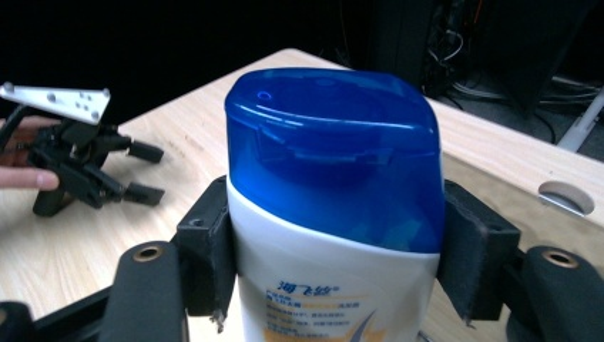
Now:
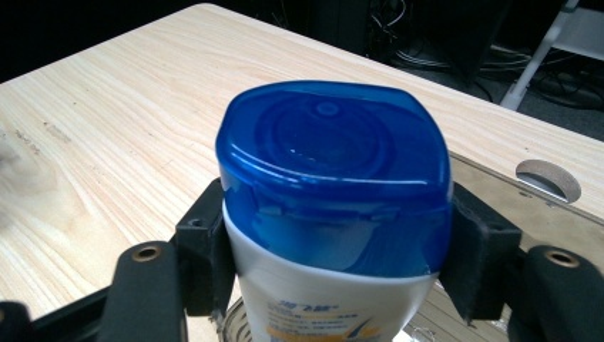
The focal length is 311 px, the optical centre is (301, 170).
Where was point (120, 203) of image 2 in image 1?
hidden
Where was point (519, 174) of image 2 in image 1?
[544, 193]
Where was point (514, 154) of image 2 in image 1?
[539, 175]
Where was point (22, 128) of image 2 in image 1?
[172, 140]
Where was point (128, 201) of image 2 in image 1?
hidden
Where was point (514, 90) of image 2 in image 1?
[580, 123]
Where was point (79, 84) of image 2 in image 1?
[204, 110]
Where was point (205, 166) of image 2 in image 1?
hidden
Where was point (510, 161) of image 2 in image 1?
[534, 181]
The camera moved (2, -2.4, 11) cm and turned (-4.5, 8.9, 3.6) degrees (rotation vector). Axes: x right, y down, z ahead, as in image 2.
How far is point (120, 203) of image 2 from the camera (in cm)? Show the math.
Same point in image 1: hidden, so can't triangulate
Depth by eye ≈ 25.8 cm
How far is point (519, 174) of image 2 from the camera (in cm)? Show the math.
Same point in image 1: (544, 193)
Lens distortion: small
Corrected for the turn = (544, 193) rotated by (4.5, -8.9, -3.6) degrees = (474, 155)
Shift in x = 474 - 519 = -45 px
Pixels from centre = 474 - 301 = 173 px
Depth = (focal length · move right - pixels from centre · move ahead) / shift = (311 · 2 - 173 · 11) / (-45) = (622 - 1903) / (-45) = -1281 / (-45) = 28.5 cm
